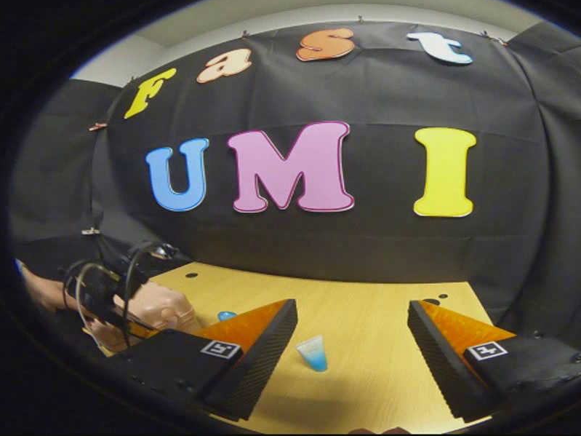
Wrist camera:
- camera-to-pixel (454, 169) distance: 434 millimeters
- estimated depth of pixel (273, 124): 580 millimeters
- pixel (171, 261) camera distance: 837 millimeters
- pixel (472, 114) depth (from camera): 364 millimeters
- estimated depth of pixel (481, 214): 432 millimeters
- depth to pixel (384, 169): 509 millimeters
